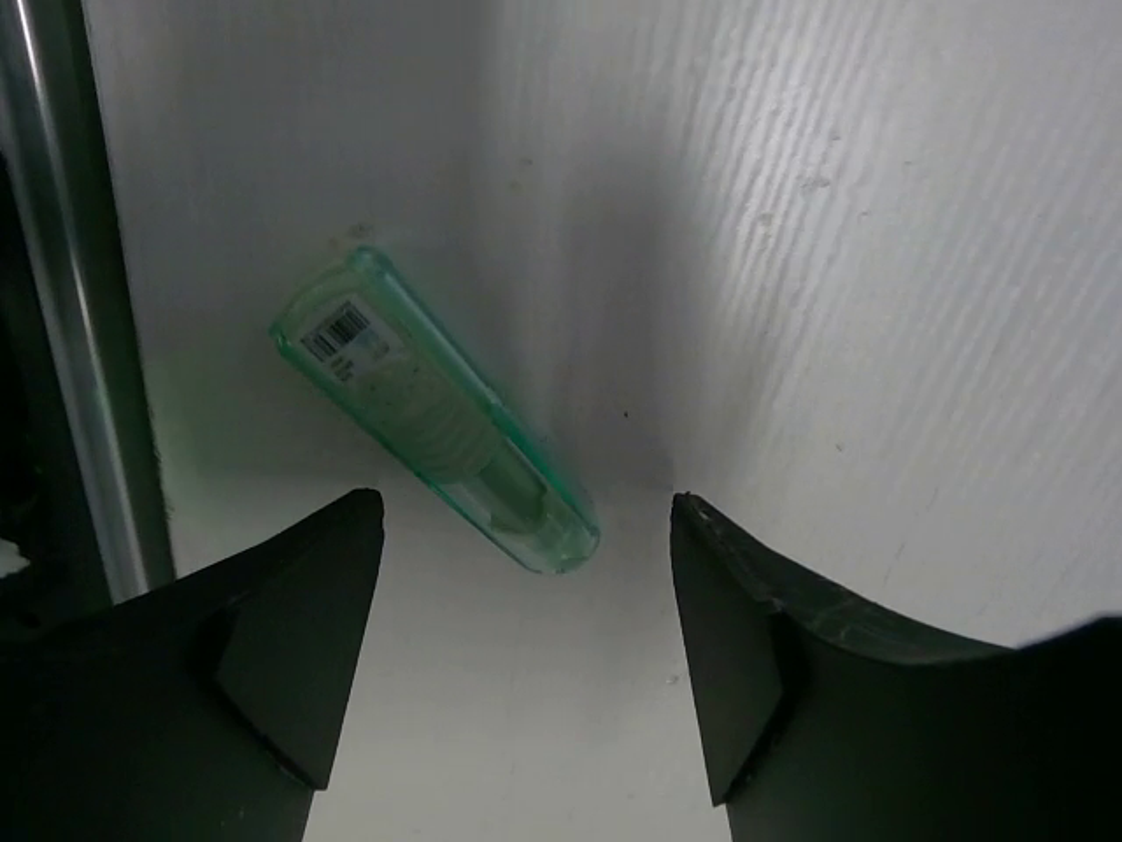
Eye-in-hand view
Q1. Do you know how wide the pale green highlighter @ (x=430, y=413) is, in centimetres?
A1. 2.4

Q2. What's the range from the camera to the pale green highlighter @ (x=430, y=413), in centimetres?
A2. 13.8

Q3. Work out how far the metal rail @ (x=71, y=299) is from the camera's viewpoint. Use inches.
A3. 5.4

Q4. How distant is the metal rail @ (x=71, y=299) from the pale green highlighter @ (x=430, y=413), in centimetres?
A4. 7.7

